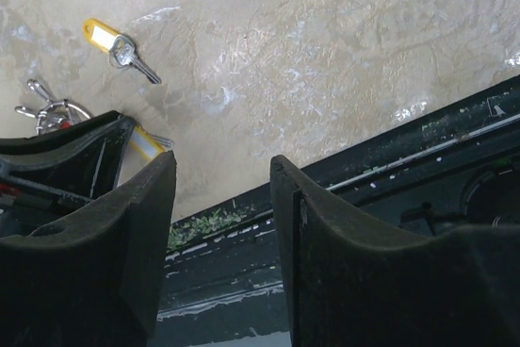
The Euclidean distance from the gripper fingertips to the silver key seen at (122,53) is 8.2 inches.
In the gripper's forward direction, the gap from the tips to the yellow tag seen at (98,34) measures 7.3 inches.
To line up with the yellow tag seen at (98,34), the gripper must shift left.
